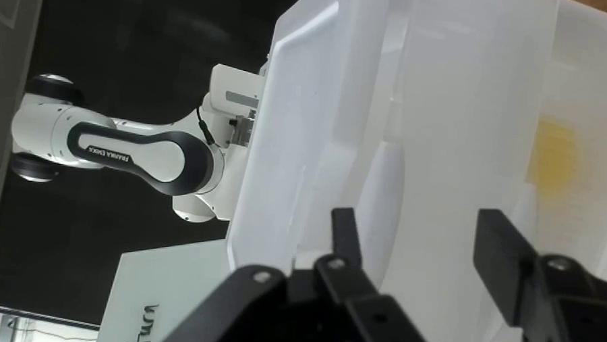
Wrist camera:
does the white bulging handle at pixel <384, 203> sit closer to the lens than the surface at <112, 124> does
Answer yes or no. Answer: yes
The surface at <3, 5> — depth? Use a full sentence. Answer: The distance between the lens and the surface at <3, 5> is 384.5 cm.
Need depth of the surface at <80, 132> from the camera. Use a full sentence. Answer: The image puts the surface at <80, 132> at a depth of 86.6 cm.
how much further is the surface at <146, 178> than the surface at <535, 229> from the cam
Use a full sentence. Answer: The front-to-back separation from the surface at <535, 229> back to the surface at <146, 178> is 57.4 cm.
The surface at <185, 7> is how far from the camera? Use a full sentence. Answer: The camera's distance to the surface at <185, 7> comes out to 213.1 cm.
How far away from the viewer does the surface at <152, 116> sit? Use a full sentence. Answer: In this image, the depth of the surface at <152, 116> is roughly 213.4 cm.
